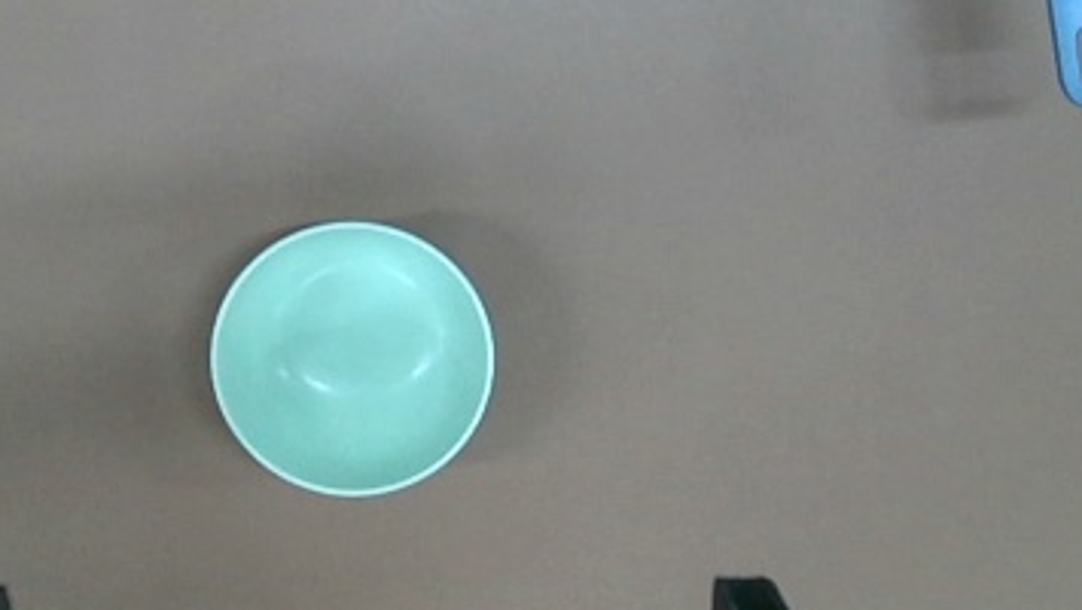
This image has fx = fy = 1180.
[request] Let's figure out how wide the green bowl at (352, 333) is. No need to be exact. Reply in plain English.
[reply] 14 cm
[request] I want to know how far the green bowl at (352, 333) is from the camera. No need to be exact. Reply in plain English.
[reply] Approximately 61 cm.
